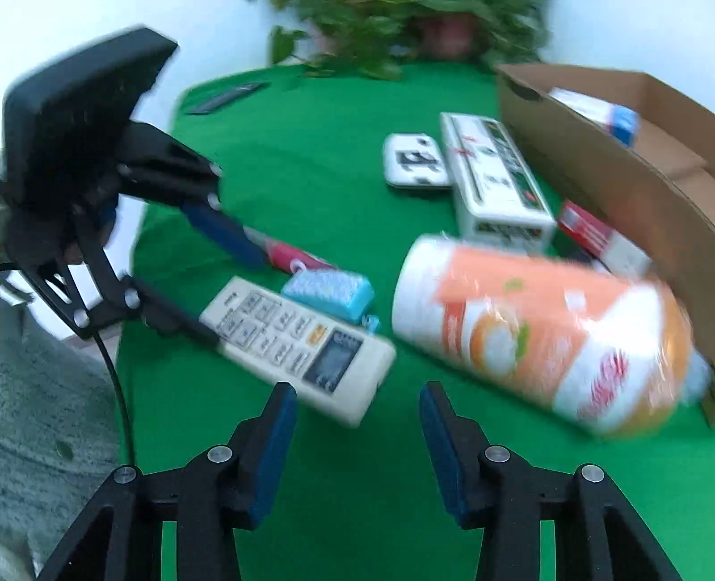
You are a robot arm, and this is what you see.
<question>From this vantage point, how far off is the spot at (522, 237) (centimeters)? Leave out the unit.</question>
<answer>18.9</answer>
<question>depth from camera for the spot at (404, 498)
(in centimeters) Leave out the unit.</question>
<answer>12.7</answer>
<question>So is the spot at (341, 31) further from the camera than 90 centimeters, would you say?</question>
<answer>No.</answer>
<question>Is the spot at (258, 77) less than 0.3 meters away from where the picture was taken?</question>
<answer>No.</answer>
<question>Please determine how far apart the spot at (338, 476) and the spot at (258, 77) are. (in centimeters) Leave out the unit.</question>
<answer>66.3</answer>
